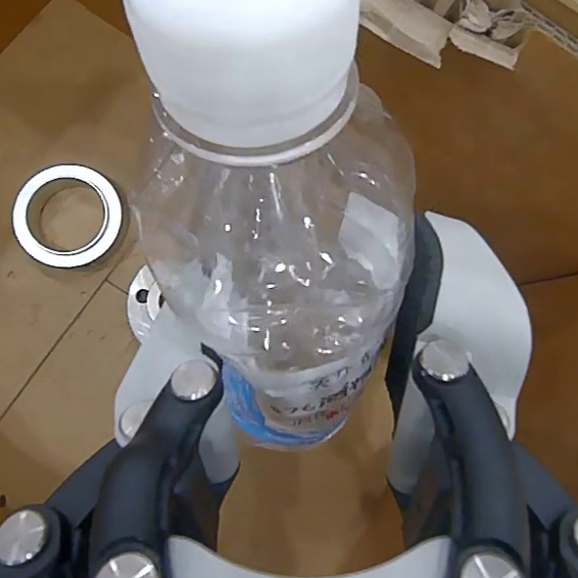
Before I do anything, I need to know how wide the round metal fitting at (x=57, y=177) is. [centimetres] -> 5.0
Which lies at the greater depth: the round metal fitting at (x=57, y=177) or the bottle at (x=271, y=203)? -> round metal fitting
